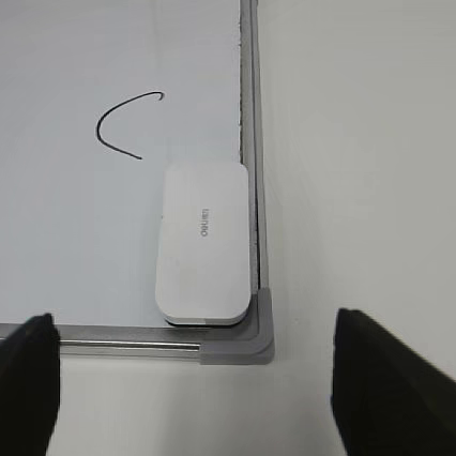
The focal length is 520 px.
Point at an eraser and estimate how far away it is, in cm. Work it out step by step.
Pixel: (202, 241)
Edges: (158, 243), (251, 243)
Size in the image = 251 - 158 = 93 px
Physical size ≈ 6.2 cm
Distance from the camera = focal length × physical size / size in the image = 520 × 6.2 / 93 = 34.7 cm
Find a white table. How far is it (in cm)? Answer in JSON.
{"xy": [390, 161], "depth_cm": 42.4}
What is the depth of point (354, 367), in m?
0.10
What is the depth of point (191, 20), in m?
0.53
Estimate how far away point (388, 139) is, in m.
0.44
